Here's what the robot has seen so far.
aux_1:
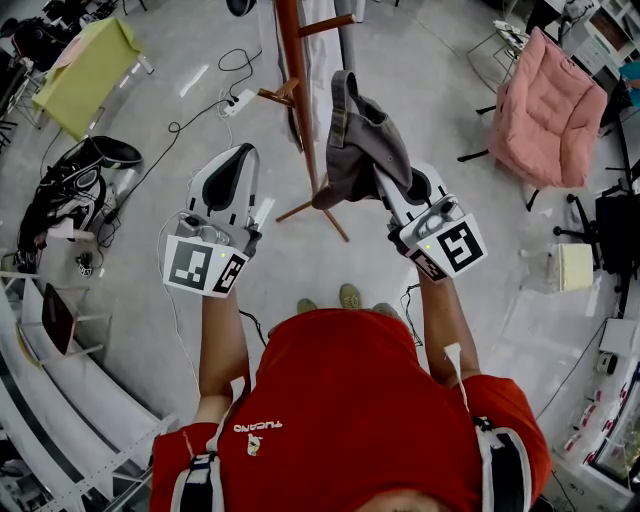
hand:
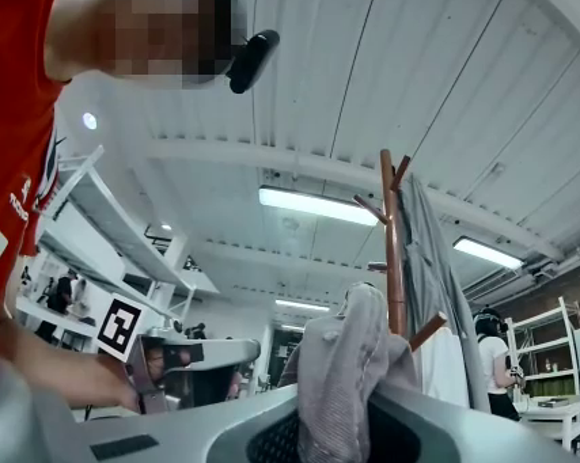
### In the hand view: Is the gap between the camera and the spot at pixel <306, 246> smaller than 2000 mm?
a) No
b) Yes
a

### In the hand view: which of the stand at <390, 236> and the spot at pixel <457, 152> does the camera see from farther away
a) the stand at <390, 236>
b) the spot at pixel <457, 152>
b

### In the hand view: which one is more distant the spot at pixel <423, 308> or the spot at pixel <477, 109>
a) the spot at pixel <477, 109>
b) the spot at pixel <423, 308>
a

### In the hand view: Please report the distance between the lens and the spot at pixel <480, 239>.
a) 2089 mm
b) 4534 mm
a

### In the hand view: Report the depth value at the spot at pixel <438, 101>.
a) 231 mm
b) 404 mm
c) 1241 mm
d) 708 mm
c

